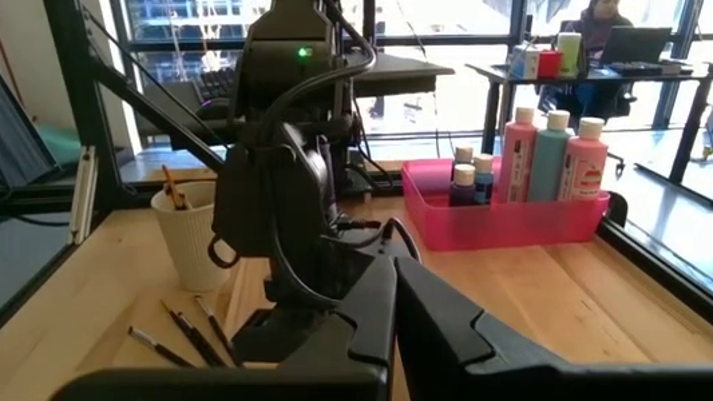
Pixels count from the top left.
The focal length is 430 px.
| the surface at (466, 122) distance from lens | 360.2 cm |
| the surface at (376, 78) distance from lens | 107.8 cm |
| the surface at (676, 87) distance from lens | 351.3 cm |
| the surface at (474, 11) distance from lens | 342.8 cm |
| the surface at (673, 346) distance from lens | 40.7 cm |
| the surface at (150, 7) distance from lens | 324.5 cm |
